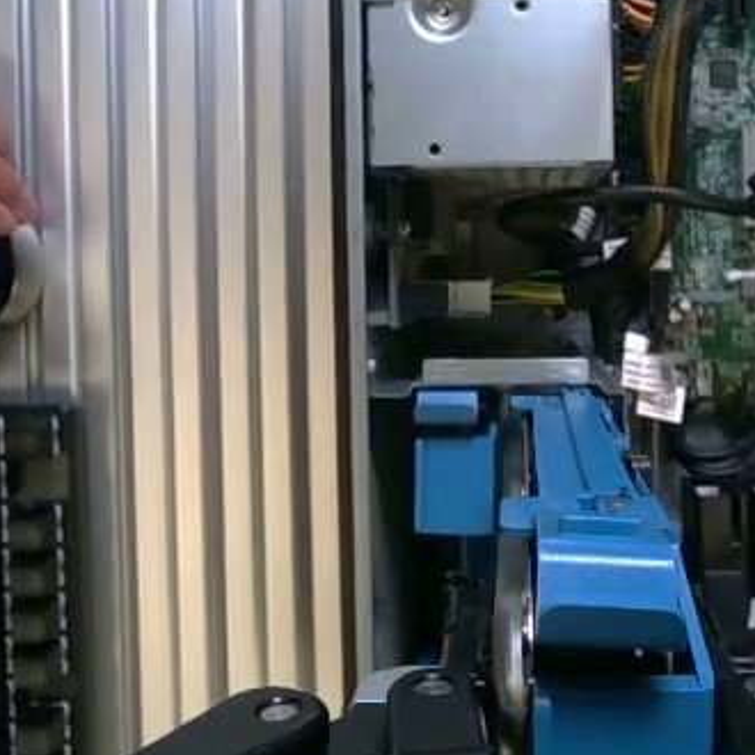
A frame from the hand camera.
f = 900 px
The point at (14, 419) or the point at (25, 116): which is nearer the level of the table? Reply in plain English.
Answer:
It's the point at (25, 116).
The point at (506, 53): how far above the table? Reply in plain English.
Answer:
Its height is 167 mm.
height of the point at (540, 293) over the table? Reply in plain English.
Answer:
It's 90 mm up.
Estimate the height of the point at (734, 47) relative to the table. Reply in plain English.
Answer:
It's 18 mm up.
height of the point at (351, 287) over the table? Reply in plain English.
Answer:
It's 172 mm up.
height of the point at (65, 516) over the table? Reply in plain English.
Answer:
It's 18 mm up.
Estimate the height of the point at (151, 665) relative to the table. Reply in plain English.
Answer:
It's 0 mm up.
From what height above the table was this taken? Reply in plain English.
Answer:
It's 399 mm up.
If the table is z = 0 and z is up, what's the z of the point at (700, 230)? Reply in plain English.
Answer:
Its height is 18 mm.
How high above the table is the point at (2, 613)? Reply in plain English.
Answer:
Its height is 35 mm.
